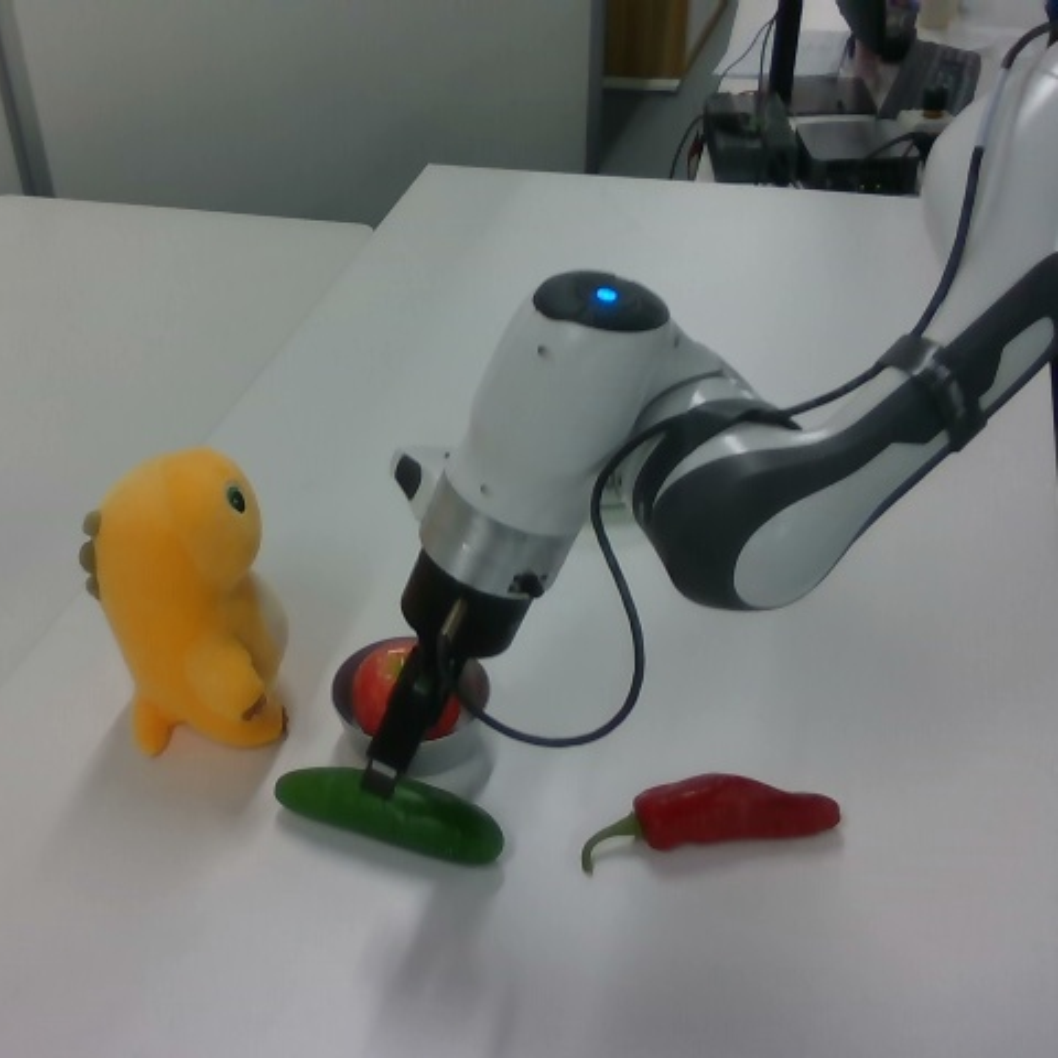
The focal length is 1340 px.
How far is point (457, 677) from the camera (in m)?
0.827
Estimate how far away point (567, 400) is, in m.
0.696
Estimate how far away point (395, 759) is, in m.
0.805
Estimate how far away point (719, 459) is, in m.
0.694
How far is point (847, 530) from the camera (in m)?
0.692
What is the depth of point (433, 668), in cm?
80.5
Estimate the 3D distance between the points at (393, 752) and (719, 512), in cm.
25.2
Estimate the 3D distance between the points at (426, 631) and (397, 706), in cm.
4.8
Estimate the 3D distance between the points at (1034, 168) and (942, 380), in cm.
12.3
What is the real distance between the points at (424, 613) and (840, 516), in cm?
24.1
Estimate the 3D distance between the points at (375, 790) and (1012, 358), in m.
0.436
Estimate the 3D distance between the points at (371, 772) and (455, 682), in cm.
7.7
